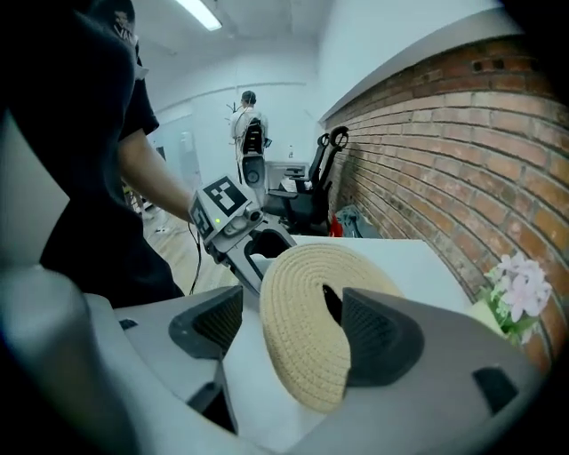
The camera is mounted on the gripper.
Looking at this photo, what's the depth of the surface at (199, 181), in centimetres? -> 261.7 cm
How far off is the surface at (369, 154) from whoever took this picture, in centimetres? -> 78.2 cm
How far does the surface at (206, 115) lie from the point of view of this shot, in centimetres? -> 200.3 cm
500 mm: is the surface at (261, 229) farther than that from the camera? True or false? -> false
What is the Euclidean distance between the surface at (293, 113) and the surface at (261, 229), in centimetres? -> 257.2 cm
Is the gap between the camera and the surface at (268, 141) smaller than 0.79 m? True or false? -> false
